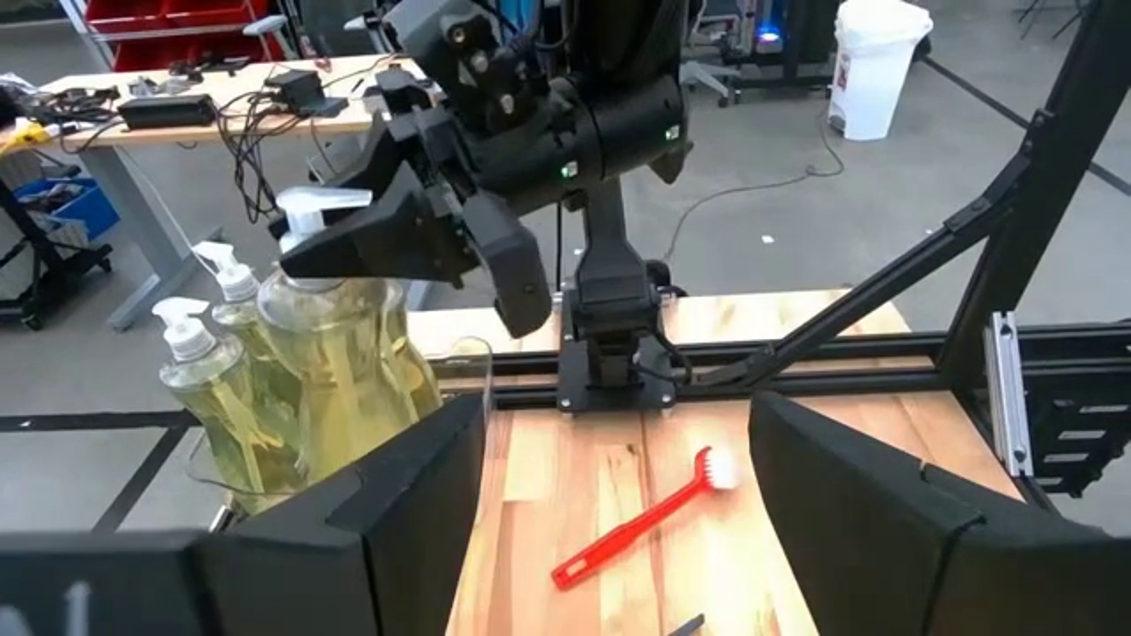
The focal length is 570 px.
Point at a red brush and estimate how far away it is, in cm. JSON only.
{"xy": [716, 474], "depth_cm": 52.1}
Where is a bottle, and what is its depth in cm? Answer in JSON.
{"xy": [205, 377], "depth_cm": 43.5}
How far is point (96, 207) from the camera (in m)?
2.720
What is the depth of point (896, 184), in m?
2.709
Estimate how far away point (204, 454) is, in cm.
49.2
